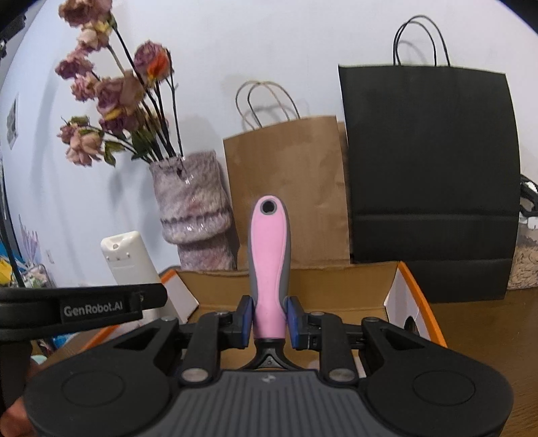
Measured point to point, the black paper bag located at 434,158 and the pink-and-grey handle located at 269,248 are 24.8 centimetres apart.
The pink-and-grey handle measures 2.6 centimetres across.
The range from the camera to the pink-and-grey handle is 16.3 centimetres.
